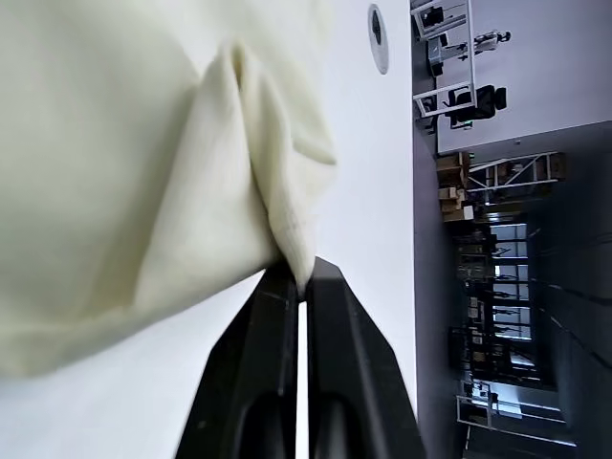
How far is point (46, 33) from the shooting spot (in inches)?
2.70

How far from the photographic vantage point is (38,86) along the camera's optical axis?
0.223 feet

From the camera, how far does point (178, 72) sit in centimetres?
9.6

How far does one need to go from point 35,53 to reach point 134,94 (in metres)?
0.024

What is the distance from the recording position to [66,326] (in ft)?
0.238

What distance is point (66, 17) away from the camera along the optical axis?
0.072m

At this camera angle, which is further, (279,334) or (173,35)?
(173,35)

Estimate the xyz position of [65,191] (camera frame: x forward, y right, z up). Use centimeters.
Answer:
(7.3, -6.0, 1.4)

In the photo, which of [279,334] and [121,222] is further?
[121,222]

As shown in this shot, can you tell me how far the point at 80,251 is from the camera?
75 mm

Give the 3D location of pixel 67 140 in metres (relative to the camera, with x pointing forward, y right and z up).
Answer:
(0.074, -0.060, 0.027)

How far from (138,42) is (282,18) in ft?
0.304

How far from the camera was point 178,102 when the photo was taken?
0.317 ft

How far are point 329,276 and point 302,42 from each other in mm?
155

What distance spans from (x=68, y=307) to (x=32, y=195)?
1.11 inches

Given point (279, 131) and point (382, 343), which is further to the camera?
point (279, 131)

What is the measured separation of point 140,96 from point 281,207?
2.22 inches

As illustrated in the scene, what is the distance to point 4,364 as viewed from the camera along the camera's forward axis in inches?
2.45

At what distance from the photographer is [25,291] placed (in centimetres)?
6.6

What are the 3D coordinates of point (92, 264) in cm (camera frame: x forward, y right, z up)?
(7.7, -5.7, -0.5)

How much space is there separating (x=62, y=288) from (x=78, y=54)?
0.061m
